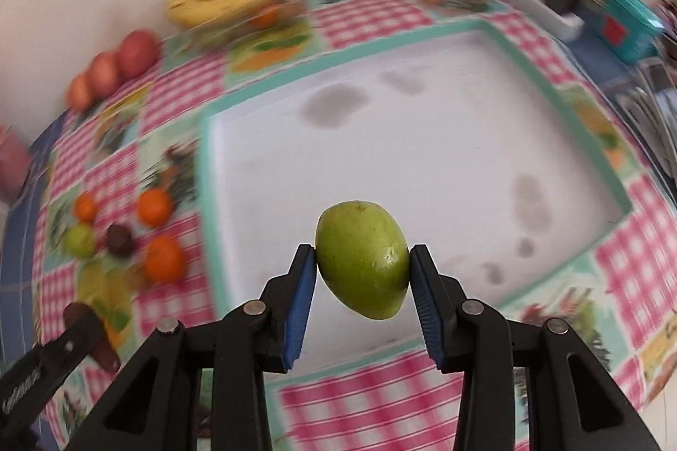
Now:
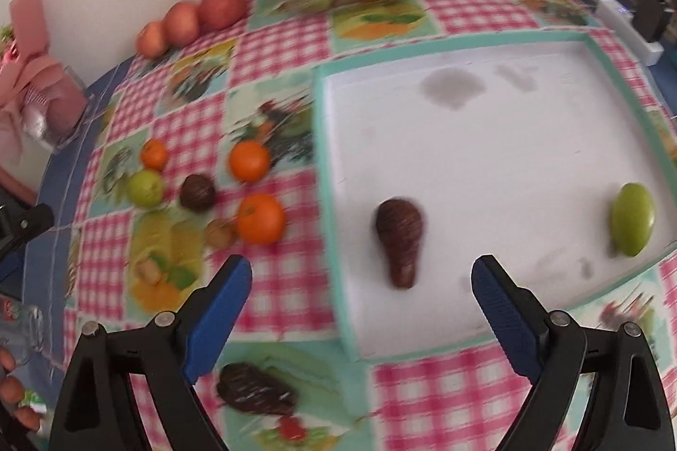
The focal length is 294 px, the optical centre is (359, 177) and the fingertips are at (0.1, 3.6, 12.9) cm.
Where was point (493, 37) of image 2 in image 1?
[379, 44]
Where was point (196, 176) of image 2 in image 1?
[116, 226]
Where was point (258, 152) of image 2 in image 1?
[159, 198]
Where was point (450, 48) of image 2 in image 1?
[332, 65]
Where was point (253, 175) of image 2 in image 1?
[159, 220]
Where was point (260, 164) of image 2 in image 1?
[161, 209]
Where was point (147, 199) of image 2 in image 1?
[82, 251]
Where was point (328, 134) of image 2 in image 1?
[214, 172]
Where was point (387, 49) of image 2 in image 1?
[272, 77]
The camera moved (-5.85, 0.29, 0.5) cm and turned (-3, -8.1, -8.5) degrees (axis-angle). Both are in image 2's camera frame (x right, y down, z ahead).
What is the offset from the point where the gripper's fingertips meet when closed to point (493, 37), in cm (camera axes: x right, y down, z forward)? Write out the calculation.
Match in image 1: (379, 44)
Lens distortion: too large to triangulate
Depth ≈ 23.1 cm
Right of the camera ≈ 12.5 cm
Down from the camera ≈ -13.1 cm
Offset = (right, down, depth) - fingertips = (12.5, -13.1, 23.1) - (0.1, 3.6, 12.9) = (12.4, -16.7, 10.2) cm
Between the fingers? no
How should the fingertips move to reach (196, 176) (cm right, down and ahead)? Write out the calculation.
Match in image 1: (116, 226)
Lens distortion: too large to triangulate
Depth ≈ 22.1 cm
Right of the camera ≈ -13.8 cm
Down from the camera ≈ -0.1 cm
Offset = (right, down, depth) - fingertips = (-13.8, -0.1, 22.1) - (0.1, 3.6, 12.9) = (-13.9, -3.7, 9.2) cm
Between the fingers? no
